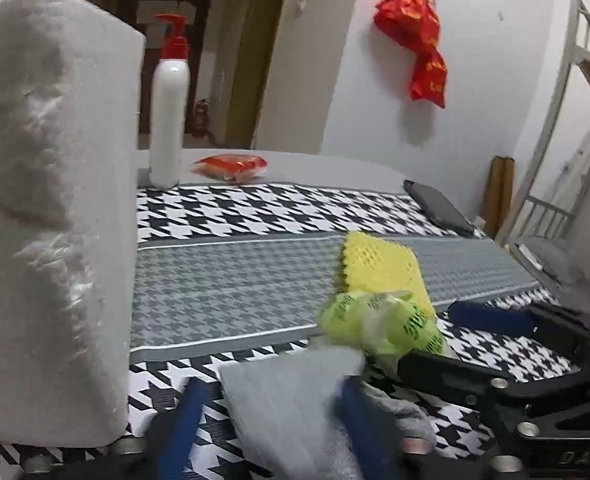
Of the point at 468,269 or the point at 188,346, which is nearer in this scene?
the point at 188,346

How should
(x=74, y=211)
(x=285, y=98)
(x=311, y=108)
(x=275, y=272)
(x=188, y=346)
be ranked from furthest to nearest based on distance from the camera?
(x=285, y=98), (x=311, y=108), (x=275, y=272), (x=188, y=346), (x=74, y=211)

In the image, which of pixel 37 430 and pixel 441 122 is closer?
pixel 37 430

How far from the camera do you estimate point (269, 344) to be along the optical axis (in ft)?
0.60

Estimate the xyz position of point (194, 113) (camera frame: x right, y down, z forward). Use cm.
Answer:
(-112.2, -152.0, 346.1)

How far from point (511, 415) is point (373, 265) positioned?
6.76 inches

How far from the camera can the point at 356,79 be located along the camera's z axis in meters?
1.30

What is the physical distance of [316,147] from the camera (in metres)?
1.45

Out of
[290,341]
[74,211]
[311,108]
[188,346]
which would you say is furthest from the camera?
[311,108]

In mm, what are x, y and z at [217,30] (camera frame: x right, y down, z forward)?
(-806, -2445, 3071)

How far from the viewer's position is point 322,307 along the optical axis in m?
0.23

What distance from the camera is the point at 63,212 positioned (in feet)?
0.20

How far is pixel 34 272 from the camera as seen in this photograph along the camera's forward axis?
2.21 inches

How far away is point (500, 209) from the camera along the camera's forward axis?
202.3 cm

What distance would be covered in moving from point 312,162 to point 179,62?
297 millimetres

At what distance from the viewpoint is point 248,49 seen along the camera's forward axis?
2.38 metres

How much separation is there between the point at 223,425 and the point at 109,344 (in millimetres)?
69

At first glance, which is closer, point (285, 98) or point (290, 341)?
point (290, 341)

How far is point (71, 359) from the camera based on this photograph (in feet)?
0.24

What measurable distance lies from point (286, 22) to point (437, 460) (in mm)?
2121

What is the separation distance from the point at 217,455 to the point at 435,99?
5.499 ft

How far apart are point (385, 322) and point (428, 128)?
171.2cm

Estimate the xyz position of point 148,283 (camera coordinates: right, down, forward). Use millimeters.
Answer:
(-101, 28, 205)
